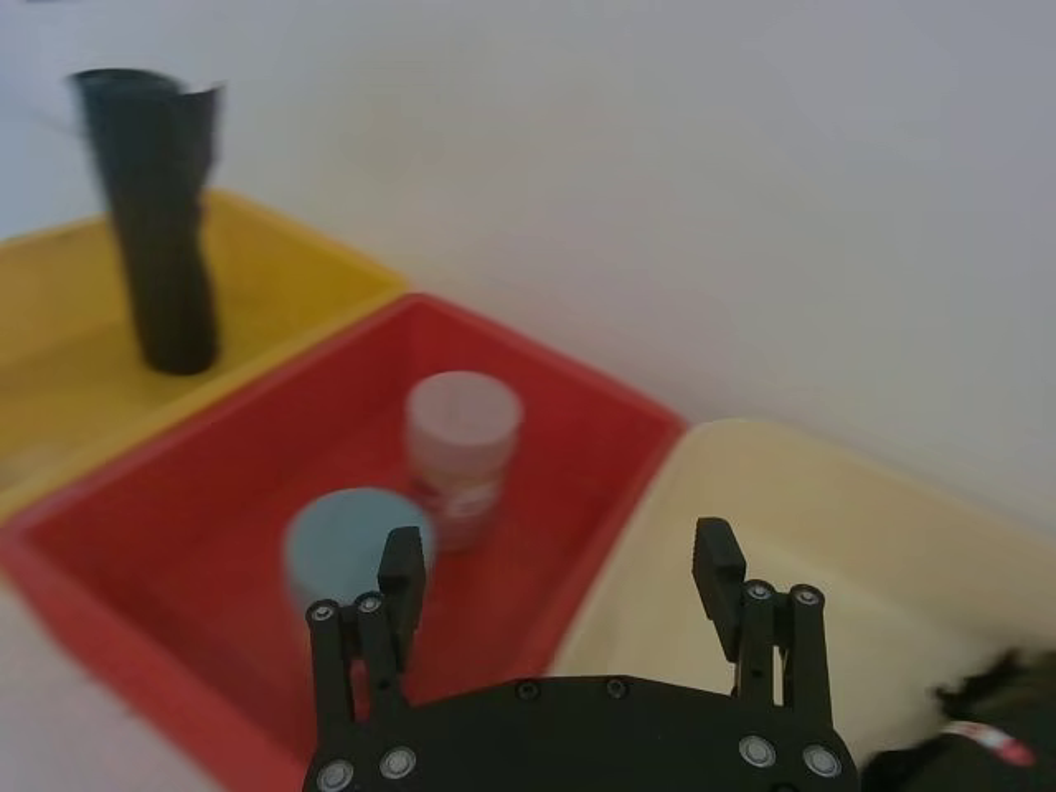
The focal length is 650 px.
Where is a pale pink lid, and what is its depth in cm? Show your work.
Pixel: (464, 413)
Edges: (408, 423), (520, 423)
Span in the image = 520 - 408 = 112 px
Physical span: about 5.1 cm
Depth = focal length * physical span / span in the image = 650 * 5.1 / 112 = 29.6 cm
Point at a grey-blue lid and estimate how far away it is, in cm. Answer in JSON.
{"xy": [335, 537], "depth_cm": 23.6}
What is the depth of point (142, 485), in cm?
28.0
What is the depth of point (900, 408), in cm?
35.5
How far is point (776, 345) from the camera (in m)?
0.371
